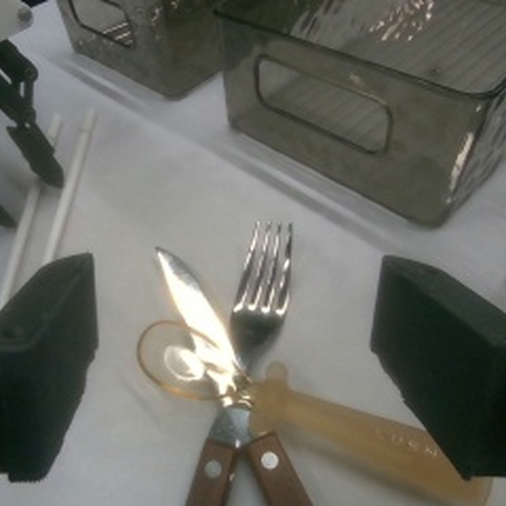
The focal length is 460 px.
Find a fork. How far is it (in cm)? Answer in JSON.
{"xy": [264, 289], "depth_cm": 21.8}
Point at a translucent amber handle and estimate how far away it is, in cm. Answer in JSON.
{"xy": [393, 448], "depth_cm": 15.4}
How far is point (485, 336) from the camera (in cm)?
6.8
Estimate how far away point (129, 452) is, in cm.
18.1
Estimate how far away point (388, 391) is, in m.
0.182
